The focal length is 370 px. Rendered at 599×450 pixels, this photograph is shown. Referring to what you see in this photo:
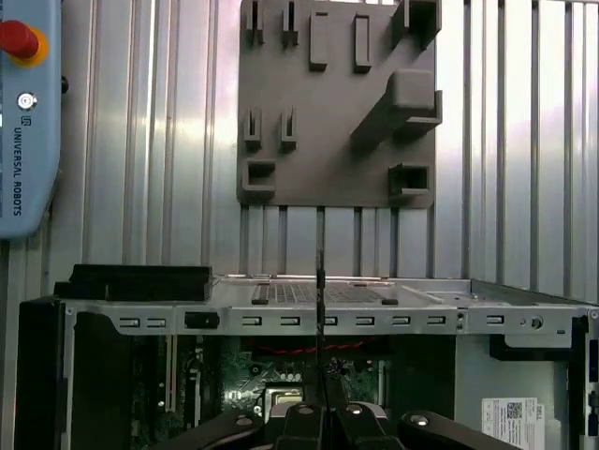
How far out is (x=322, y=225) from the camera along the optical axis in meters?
0.390

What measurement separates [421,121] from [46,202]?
1.171 ft

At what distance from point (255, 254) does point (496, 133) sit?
0.293m

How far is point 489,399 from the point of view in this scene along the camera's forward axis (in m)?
0.239

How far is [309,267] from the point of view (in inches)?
15.17

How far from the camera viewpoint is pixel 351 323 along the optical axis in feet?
0.716

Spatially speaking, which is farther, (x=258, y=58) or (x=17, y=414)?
(x=258, y=58)

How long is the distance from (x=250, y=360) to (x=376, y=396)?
0.135 m

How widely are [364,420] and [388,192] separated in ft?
1.001

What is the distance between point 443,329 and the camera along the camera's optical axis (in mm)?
224

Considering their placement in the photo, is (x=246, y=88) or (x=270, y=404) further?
(x=246, y=88)

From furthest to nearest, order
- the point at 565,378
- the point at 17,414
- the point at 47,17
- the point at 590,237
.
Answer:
the point at 590,237 → the point at 47,17 → the point at 565,378 → the point at 17,414

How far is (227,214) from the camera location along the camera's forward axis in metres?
0.381

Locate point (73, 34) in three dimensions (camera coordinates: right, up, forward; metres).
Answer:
(-0.228, 0.199, 0.372)

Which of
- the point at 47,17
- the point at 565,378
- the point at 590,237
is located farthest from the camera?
the point at 590,237

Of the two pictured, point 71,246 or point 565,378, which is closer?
point 565,378

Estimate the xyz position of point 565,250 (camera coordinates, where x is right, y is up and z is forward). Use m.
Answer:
(0.294, -0.023, 0.404)

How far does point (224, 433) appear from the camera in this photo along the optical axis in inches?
3.89

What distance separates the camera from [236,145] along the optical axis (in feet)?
1.254

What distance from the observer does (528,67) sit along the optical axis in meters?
0.407

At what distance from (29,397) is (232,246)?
0.686ft

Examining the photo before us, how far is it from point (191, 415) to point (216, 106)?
289 mm

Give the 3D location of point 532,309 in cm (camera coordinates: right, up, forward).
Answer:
(14.5, -4.9, 22.7)
